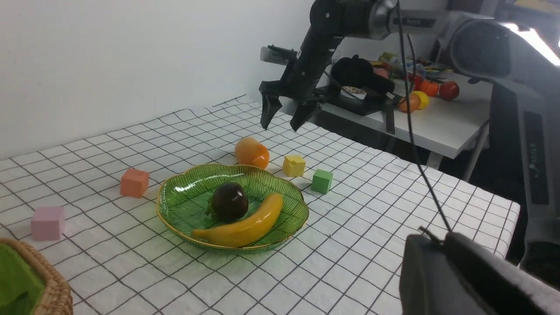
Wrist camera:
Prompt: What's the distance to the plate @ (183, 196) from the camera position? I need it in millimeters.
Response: 708 millimeters

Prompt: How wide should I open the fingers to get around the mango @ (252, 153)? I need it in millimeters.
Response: 76 millimeters

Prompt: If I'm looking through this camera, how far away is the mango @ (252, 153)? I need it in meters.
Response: 0.818 meters

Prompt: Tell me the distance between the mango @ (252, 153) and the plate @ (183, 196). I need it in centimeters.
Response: 17.7 centimeters

